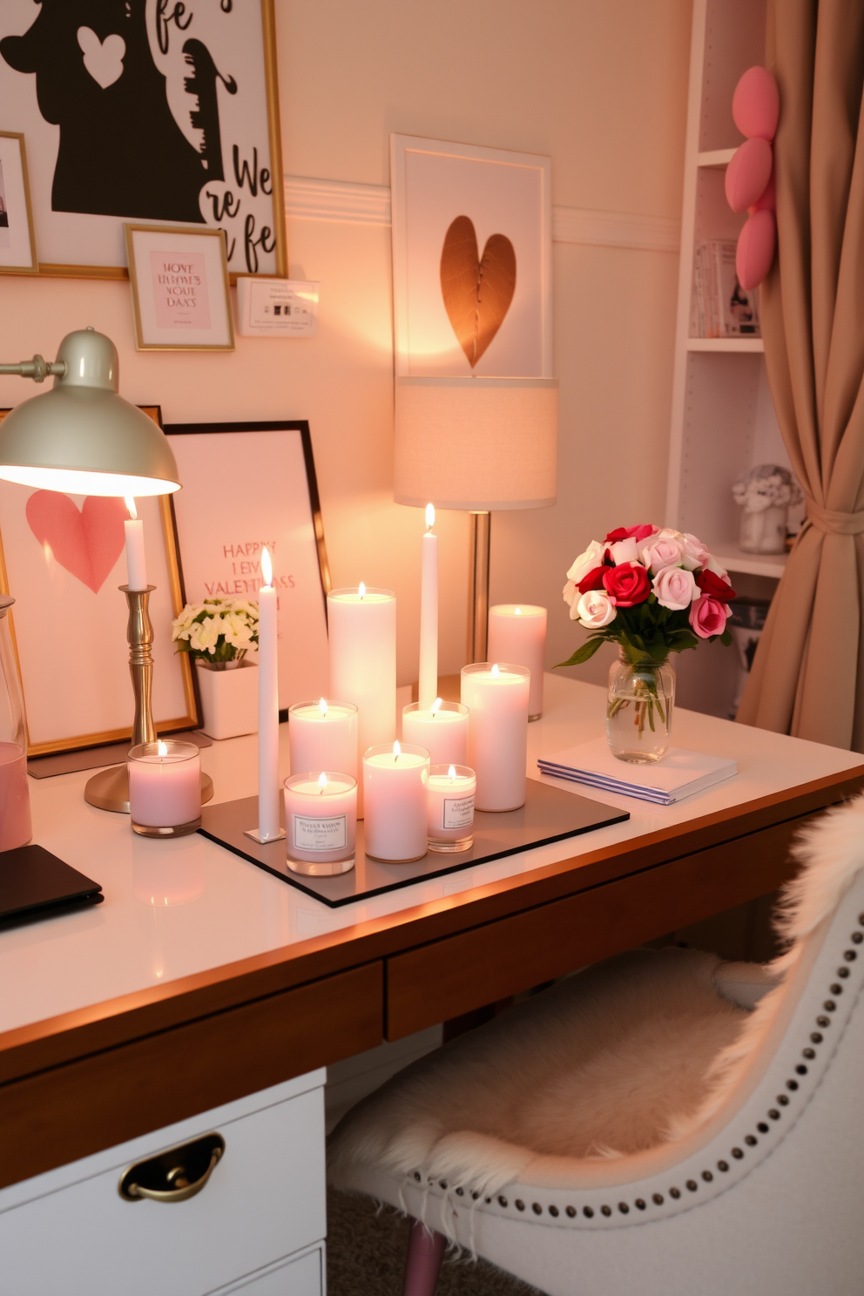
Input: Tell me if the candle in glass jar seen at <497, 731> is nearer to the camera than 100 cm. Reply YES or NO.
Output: NO.
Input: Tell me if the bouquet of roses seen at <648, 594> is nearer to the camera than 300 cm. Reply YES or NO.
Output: YES.
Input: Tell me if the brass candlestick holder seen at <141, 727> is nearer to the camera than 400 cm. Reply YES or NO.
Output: YES.
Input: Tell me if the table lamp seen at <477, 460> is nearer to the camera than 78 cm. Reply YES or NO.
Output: NO.
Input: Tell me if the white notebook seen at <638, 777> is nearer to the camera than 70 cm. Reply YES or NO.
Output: NO.
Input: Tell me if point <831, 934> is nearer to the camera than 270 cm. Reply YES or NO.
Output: YES.
